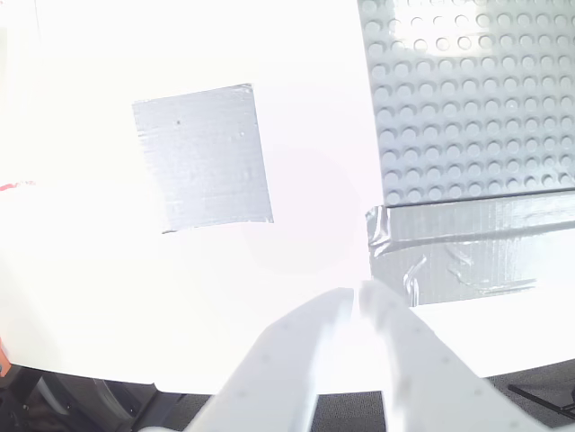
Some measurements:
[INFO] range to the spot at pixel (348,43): 16.6cm
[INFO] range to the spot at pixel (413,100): 17.1cm
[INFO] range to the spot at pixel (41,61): 17.9cm
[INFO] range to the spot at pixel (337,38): 16.6cm
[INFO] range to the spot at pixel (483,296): 20.2cm
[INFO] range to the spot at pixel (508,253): 19.2cm
